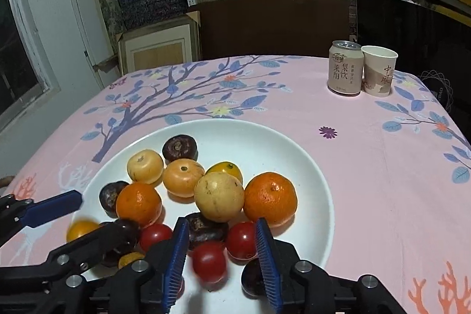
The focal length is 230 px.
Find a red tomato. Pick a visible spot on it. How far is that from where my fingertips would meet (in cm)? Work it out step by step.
Where the fingertips would meet: pixel (225, 229), depth ≈ 12.9 cm
Red tomato: pixel (208, 263), depth ≈ 14.3 cm
Ahead = object depth − fingertip depth = 14.3 − 12.9 = 1.4 cm
Right of the fingertips ≈ -1.1 cm
Down from the fingertips ≈ 2.9 cm
Distance = √(ahead² + right² + down²) = √(1.4² + (-1.1)² + 2.9²) = 3.4 cm
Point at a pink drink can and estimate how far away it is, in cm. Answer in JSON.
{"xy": [344, 72], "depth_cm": 31.6}
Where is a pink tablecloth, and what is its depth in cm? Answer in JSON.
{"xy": [386, 174], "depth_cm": 21.2}
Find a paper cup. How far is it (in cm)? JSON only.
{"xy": [379, 75], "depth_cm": 29.8}
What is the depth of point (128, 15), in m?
1.265
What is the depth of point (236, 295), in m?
0.154
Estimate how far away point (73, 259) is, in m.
0.096
